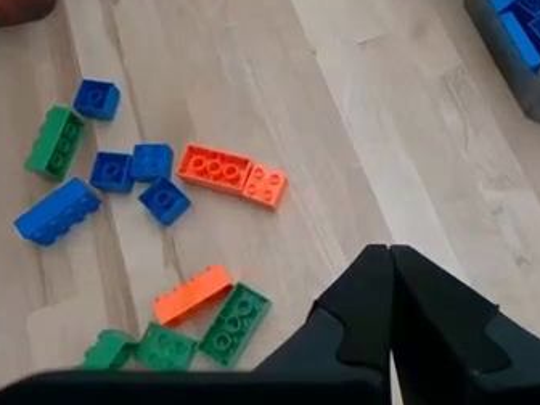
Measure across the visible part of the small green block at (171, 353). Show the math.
Real size ~ 4.5 cm
Endpoints: (142, 341), (190, 361)
Size in pixels = sqrt((190 - 142)**2 + (361 - 341)**2) = 52 px
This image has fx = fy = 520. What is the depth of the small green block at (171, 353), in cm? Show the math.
Distance = focal length * real size / size in pixels = 520 * 4.5 / 52 = 45.0 cm
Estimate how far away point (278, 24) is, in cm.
55.9
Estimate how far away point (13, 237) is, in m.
0.480
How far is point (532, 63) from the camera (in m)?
0.495
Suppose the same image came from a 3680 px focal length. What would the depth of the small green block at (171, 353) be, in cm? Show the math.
Distance = focal length * real size / size in pixels = 3680 * 4.5 / 52 = 318.5 cm
